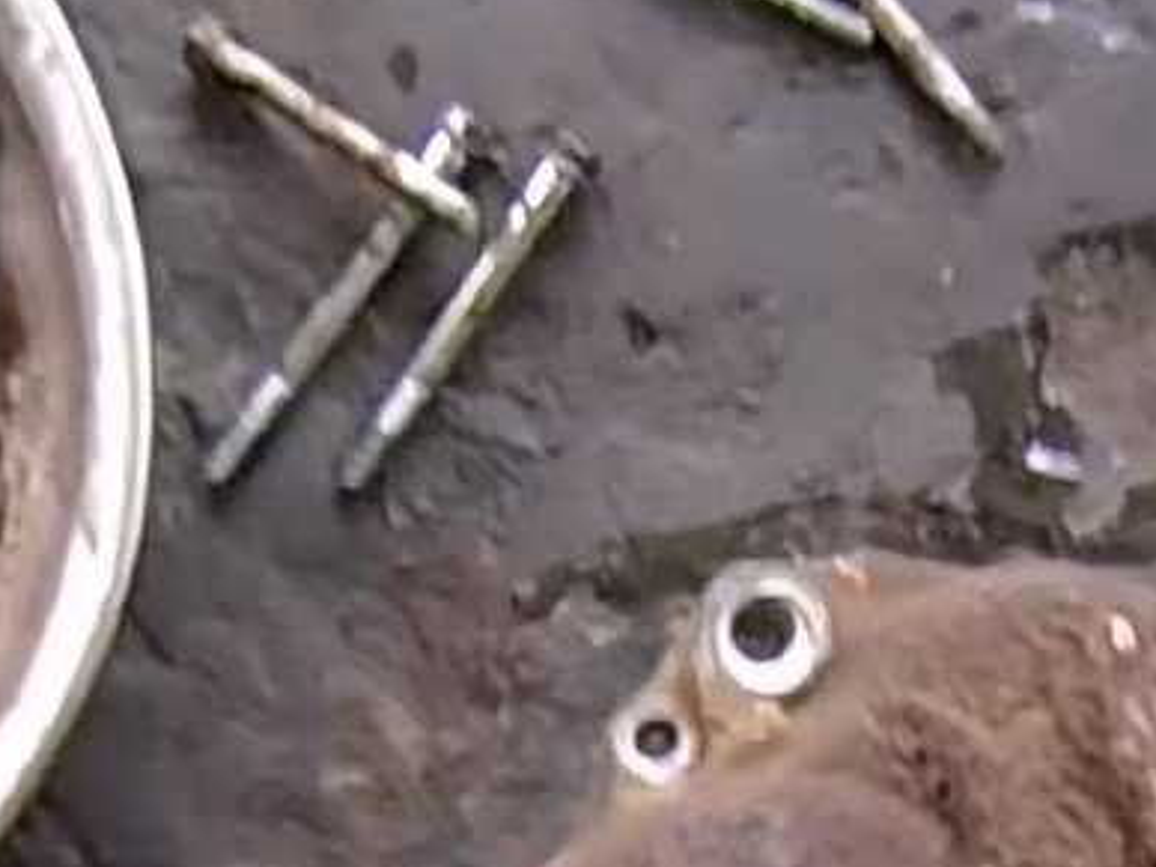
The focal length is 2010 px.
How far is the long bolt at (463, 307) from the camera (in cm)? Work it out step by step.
Opposite edges: (581, 143), (337, 491)
Real size ≈ 6.7 cm
Size in the image = √((581 - 337)² + (491 - 143)²) = 425 px
Depth = focal length × real size / size in the image = 2010 × 6.7 / 425 = 31.7 cm
